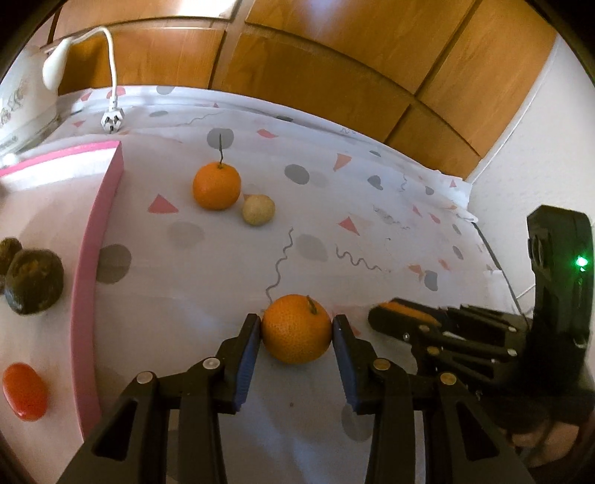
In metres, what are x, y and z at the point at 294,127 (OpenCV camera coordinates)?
(-0.001, -0.208, 0.320)

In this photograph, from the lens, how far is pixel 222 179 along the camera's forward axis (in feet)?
0.516

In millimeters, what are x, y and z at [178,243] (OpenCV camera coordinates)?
(-79, -10, 141)

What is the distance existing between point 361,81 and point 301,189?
0.292 metres

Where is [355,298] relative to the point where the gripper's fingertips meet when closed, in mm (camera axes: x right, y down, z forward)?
(48, -3, 45)

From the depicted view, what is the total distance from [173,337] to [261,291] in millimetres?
63

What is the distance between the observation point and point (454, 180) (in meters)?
0.475

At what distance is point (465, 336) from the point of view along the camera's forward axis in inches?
5.11

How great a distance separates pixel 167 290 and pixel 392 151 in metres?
0.507

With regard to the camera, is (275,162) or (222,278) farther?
(275,162)

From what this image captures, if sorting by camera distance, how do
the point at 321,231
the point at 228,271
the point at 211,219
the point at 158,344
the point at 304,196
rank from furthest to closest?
the point at 304,196 → the point at 321,231 → the point at 211,219 → the point at 228,271 → the point at 158,344

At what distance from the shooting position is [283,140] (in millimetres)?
246

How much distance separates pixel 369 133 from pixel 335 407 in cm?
48.5

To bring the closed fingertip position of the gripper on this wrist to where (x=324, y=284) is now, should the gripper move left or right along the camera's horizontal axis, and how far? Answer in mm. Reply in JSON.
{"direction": "right", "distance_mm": 22}

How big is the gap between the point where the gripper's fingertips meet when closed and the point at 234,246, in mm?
68

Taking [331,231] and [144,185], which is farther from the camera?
[331,231]

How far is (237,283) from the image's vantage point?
14.2 centimetres

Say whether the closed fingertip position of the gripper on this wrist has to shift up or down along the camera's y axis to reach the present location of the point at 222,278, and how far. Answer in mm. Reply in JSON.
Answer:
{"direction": "up", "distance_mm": 22}

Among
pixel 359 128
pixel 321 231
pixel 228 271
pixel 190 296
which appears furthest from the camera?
pixel 359 128

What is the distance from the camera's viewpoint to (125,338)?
0.091 meters

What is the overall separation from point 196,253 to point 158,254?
2.6cm

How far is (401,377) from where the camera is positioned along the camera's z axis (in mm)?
66

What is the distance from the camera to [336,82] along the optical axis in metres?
0.316

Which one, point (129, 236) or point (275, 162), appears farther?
point (275, 162)

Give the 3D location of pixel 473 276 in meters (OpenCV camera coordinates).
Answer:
(0.305, 0.030, 0.304)

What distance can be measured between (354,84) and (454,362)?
44.4 cm

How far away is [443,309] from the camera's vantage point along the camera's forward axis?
0.475 feet
